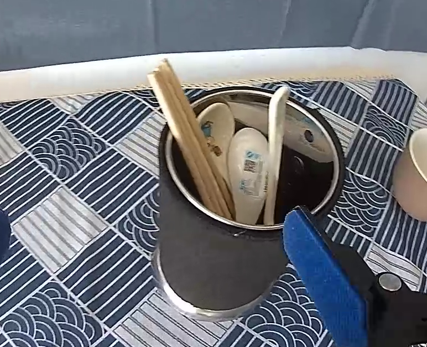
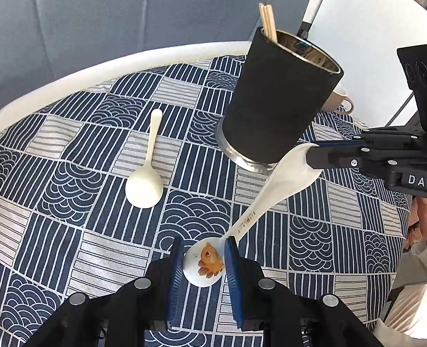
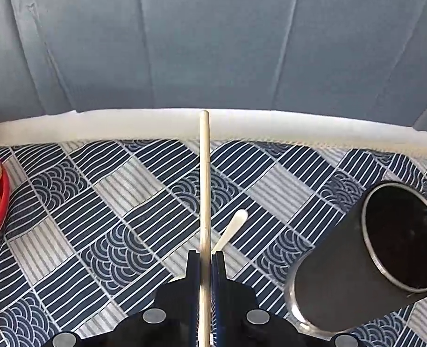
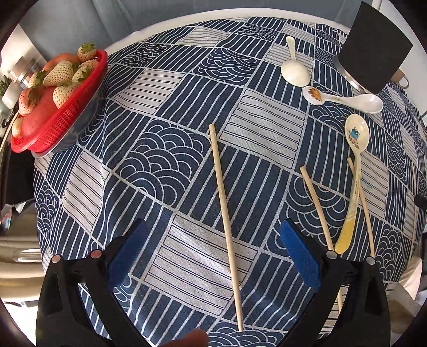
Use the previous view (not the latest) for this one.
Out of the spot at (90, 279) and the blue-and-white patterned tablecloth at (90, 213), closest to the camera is the spot at (90, 279).
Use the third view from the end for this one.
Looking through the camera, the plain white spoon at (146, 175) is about 0.225 meters away.
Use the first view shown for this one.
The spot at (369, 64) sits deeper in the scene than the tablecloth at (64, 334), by 0.302 meters.
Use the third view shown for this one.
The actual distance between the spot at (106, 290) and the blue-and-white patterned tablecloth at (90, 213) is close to 0.109 meters.
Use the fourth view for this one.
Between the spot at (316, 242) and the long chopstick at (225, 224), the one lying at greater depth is the long chopstick at (225, 224).
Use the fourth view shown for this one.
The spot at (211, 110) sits 0.159 meters from the camera.
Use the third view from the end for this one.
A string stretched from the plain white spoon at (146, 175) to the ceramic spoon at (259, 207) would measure 0.130 meters.
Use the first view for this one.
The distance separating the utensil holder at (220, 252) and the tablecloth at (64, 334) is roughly 0.179 meters.
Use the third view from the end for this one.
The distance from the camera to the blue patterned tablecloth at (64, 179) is 0.211 meters.
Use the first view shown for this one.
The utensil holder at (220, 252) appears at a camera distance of 0.174 meters.
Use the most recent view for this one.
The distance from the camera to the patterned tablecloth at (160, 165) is 0.145 meters.
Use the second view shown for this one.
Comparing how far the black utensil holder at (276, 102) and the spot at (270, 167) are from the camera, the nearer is the black utensil holder at (276, 102).
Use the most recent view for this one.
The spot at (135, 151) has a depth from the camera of 0.151 meters.
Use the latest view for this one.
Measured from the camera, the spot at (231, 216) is 0.129 meters away.
